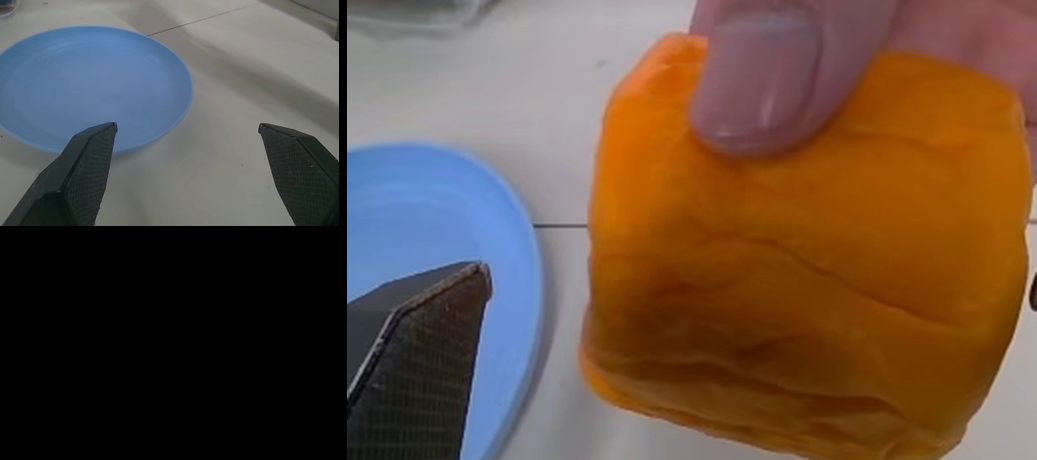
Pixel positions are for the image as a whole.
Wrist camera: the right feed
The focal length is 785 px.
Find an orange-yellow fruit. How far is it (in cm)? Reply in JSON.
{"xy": [809, 260], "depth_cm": 9.2}
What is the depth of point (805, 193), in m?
0.091
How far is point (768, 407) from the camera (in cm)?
10.2
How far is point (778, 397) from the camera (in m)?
0.101
